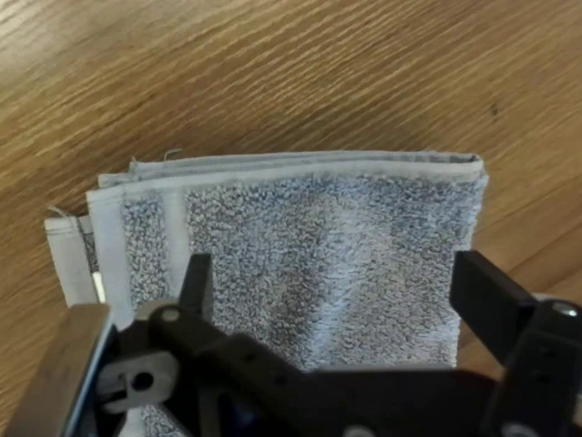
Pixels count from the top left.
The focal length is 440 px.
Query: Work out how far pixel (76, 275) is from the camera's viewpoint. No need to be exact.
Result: 19 cm
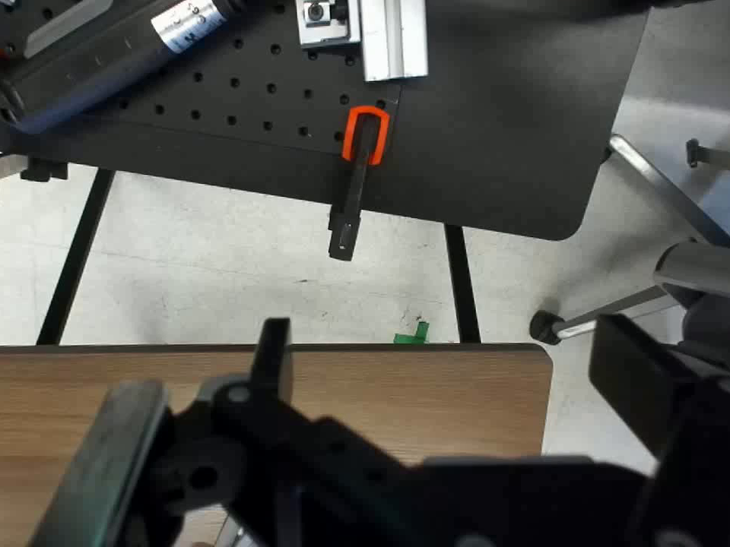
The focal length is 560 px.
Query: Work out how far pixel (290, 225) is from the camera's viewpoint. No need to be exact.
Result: 126 cm
